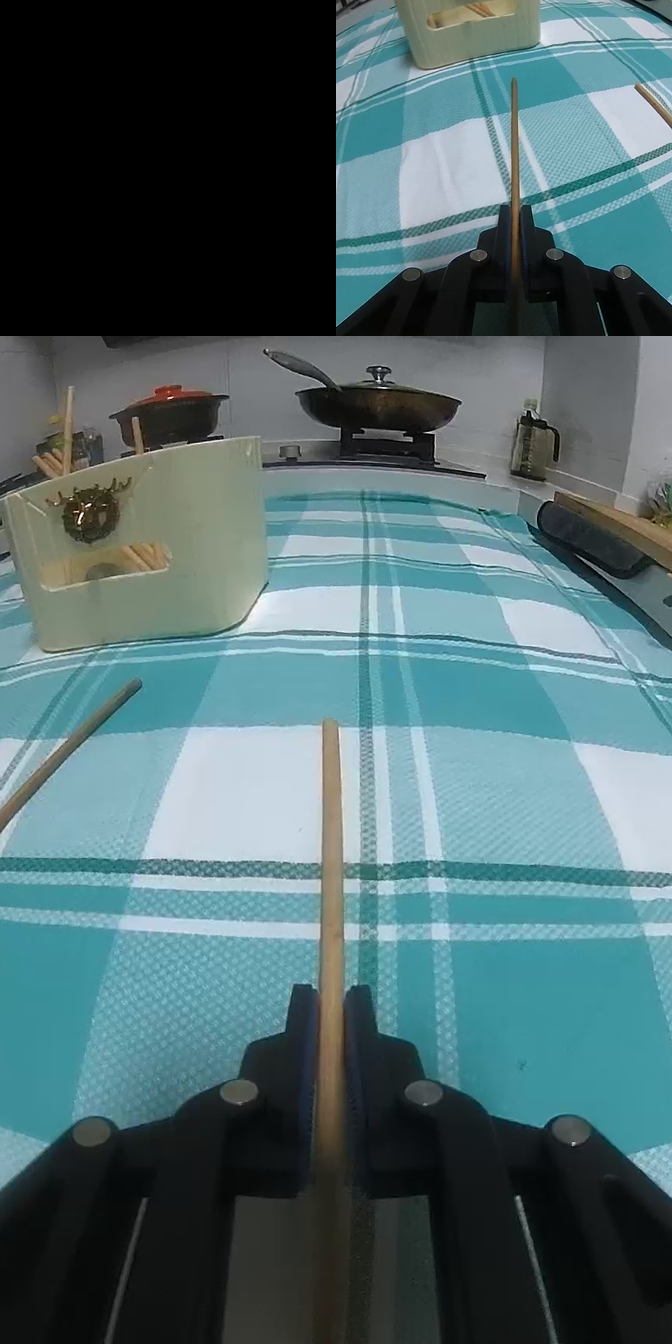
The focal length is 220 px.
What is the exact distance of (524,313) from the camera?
9.7 centimetres

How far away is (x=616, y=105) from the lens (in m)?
0.169

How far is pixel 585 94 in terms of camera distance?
17.8 centimetres

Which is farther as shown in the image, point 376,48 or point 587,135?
point 376,48

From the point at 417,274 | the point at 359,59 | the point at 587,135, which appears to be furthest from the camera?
the point at 359,59

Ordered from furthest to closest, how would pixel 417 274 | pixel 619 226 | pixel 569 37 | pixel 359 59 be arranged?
1. pixel 359 59
2. pixel 569 37
3. pixel 619 226
4. pixel 417 274

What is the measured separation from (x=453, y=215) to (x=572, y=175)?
0.080m

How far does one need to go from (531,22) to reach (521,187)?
0.187m

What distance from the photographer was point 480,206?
13.3 cm

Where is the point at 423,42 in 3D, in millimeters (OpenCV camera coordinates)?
(-90, -135, 197)

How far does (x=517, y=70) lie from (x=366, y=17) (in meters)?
0.631

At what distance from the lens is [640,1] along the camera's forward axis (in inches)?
12.47

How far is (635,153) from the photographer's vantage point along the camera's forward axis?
142mm

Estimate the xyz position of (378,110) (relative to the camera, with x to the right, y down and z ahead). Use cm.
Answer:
(-13.5, -5.9, 19.9)

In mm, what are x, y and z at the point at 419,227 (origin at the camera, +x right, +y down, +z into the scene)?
(-55, 39, 130)

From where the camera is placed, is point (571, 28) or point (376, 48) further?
point (376, 48)

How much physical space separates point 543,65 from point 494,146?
11.5cm

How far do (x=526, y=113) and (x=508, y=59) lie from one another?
0.293ft

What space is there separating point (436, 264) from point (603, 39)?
314 millimetres

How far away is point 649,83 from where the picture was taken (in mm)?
182

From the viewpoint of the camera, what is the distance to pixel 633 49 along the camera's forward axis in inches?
8.68

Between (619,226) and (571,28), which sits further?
(571,28)

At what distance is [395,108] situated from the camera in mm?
196
